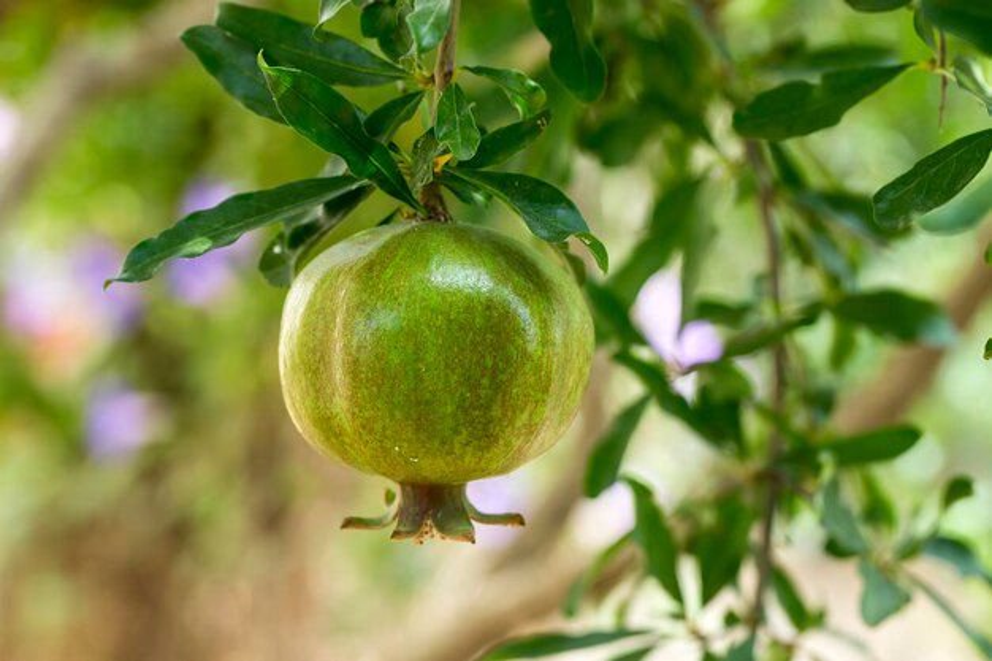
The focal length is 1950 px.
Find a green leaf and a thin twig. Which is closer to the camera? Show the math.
Green leaf: at (230, 224), depth ≈ 46.3 cm
Thin twig: at (778, 370), depth ≈ 70.0 cm
Compare the depths: 46.3 < 70.0
Answer: green leaf
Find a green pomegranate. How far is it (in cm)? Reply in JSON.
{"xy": [434, 362], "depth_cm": 43.4}
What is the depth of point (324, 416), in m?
0.446
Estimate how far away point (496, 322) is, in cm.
43.9
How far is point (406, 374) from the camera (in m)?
0.435
